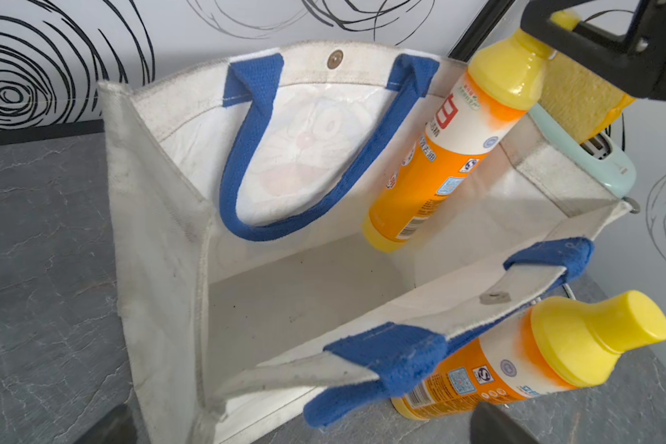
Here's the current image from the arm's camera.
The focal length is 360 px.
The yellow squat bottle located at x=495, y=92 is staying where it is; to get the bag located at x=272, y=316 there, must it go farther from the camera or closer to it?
Closer.
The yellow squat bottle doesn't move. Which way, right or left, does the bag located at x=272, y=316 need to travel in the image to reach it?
Right.
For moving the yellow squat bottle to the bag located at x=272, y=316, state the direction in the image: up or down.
Down.
